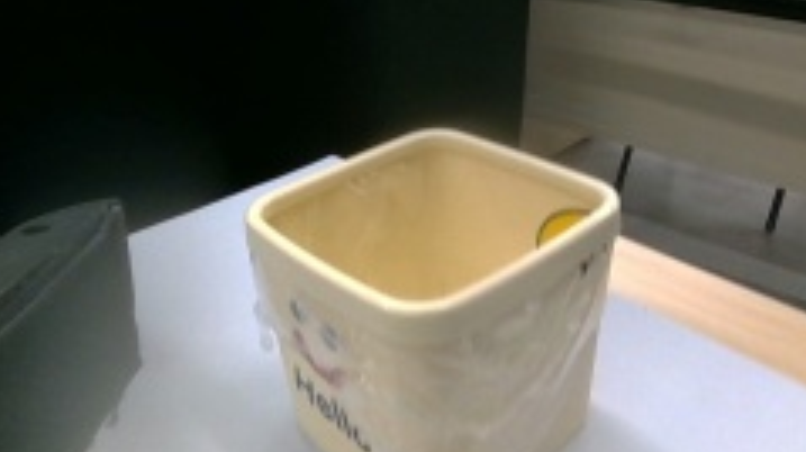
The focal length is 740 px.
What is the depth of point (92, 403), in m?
0.078
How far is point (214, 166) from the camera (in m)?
1.169
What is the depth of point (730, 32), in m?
1.580
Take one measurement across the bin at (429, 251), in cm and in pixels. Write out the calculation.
Real size ≈ 18.9 cm
Edges: (288, 384), (609, 269)
Size in pixels = √((609 − 288)² + (384 − 269)²) = 341 px
